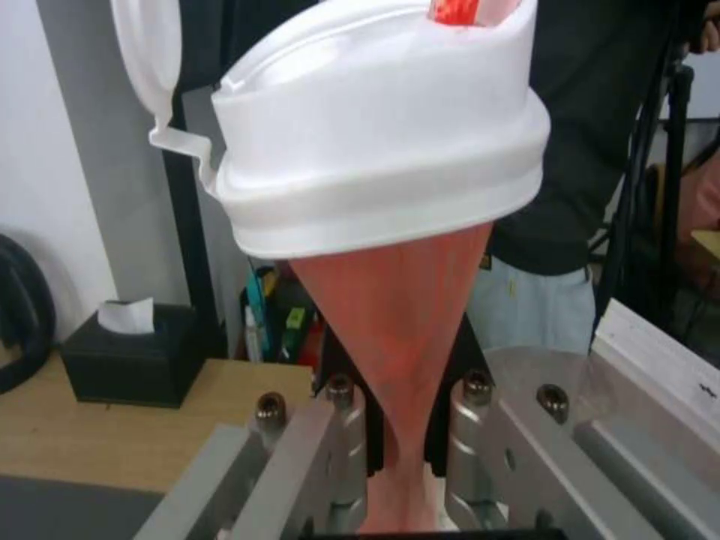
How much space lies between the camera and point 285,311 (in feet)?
4.022

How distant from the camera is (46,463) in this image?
0.587 meters

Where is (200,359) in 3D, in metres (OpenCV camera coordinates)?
(-0.326, 0.127, 0.732)

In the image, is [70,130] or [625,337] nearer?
[625,337]

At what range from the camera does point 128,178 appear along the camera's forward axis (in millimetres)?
718

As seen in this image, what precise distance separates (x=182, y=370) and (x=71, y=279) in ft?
0.968

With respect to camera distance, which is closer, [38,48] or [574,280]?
[38,48]

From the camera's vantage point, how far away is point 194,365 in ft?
2.323

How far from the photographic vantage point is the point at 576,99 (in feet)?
1.967

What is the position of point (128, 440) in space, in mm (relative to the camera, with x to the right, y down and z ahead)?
(-402, 213, 619)

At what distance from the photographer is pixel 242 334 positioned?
44.17 inches

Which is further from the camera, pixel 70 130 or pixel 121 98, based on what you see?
pixel 121 98

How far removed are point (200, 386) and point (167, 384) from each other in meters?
0.074

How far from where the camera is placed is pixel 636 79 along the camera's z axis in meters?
0.589

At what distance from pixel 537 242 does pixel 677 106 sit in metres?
0.433

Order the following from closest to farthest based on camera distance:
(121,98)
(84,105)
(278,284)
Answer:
(84,105) → (121,98) → (278,284)

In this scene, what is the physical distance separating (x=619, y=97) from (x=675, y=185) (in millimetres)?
466

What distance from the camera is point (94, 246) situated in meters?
0.693

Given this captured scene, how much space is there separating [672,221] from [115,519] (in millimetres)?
1307

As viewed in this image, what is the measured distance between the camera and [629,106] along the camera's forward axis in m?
0.609

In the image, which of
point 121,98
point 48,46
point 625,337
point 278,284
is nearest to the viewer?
point 625,337

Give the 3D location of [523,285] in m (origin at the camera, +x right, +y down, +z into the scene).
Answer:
(0.336, 0.015, 0.753)

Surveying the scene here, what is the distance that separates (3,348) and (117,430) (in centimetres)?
27.1
